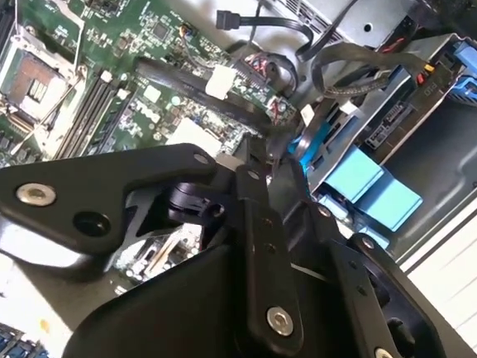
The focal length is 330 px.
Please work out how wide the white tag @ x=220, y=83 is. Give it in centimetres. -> 1.3 centimetres.
